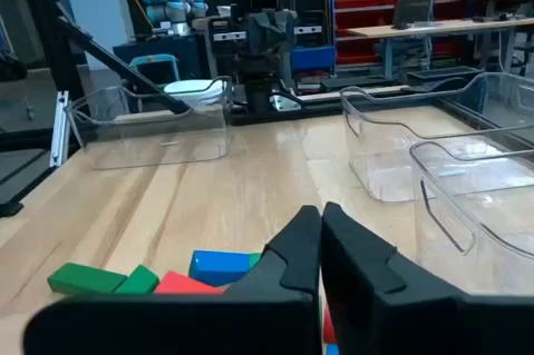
<question>What is the two-direction offset between the gripper axis and the small blue block at (216,267), in centimetres?</question>
<answer>The move is 7.4 cm left and 15.2 cm down.</answer>
<question>How far forward, along the gripper's axis, is the small blue block at (216,267) from the tips of the jaws, in centimetres?</question>
<answer>Around 17.3 cm forward.</answer>
